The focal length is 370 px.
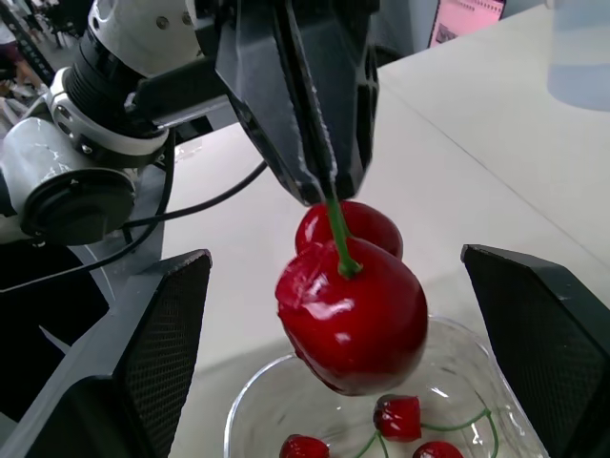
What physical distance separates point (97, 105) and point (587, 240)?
36.2 centimetres

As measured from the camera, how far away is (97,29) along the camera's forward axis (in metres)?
0.175

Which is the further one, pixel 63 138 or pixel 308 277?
pixel 63 138

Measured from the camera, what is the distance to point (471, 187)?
15.11 inches

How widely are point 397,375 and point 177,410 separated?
0.046 m

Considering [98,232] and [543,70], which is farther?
[543,70]

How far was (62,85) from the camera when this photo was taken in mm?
201

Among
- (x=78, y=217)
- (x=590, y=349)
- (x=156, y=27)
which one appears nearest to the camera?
(x=590, y=349)

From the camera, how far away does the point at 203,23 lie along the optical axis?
0.282ft

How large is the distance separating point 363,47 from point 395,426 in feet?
0.691

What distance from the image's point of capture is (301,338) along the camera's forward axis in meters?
0.081

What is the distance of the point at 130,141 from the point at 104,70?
0.040 metres

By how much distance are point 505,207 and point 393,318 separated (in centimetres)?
32.6

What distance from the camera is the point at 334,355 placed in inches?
2.97

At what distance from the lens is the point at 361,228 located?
0.107m

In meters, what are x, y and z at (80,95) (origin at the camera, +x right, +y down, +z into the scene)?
(-0.117, -0.070, 0.194)

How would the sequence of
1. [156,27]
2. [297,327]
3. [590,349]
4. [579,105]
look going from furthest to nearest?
[579,105] → [156,27] → [297,327] → [590,349]

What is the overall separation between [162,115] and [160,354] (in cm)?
12.8

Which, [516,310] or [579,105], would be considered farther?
[579,105]

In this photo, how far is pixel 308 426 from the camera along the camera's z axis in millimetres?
254

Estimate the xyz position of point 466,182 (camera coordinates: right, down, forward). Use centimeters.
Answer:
(17.0, -4.9, 39.2)

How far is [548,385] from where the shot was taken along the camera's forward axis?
6.8 cm

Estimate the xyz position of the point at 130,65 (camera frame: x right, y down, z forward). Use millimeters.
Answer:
(-85, -80, 181)
